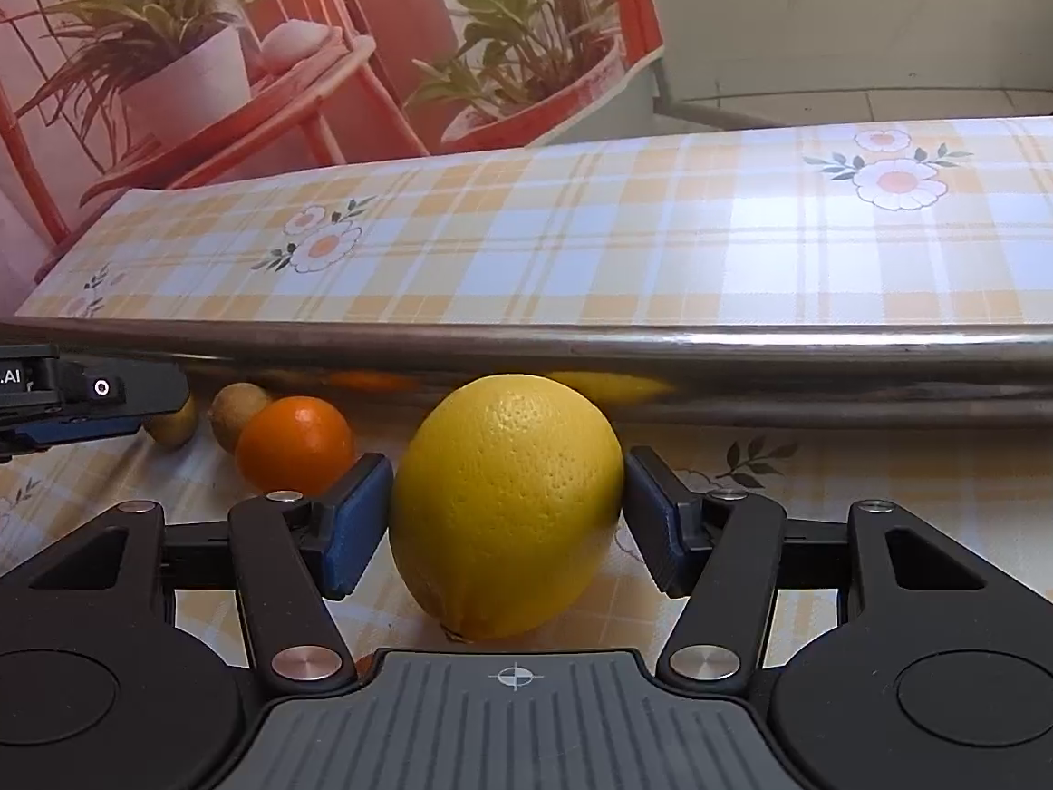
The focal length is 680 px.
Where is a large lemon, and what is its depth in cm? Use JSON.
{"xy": [510, 480], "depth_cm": 11.7}
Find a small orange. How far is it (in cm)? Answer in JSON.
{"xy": [294, 443], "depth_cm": 19.7}
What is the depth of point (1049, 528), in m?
0.12
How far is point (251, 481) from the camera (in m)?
0.20
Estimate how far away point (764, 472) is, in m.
0.17
